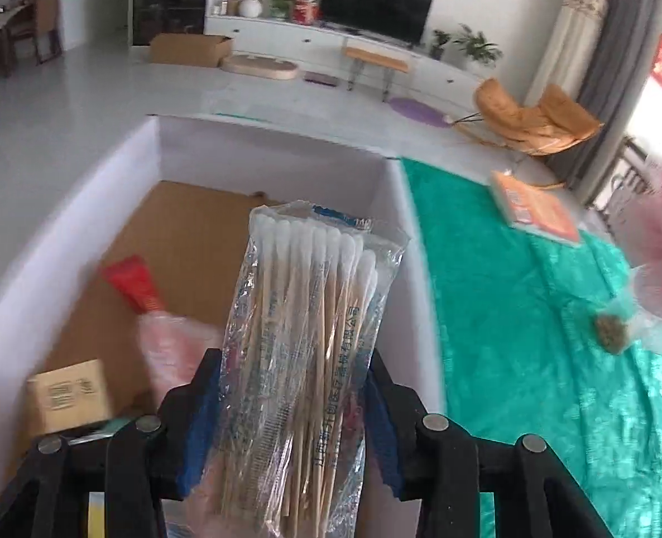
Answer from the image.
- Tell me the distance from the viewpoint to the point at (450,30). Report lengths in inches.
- 86 inches
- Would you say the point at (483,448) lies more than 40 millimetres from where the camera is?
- yes
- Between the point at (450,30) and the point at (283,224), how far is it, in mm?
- 2994 millimetres
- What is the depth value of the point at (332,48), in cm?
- 231 centimetres
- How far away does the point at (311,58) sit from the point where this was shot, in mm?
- 2381 millimetres
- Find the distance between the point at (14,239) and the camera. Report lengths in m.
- 0.91 metres
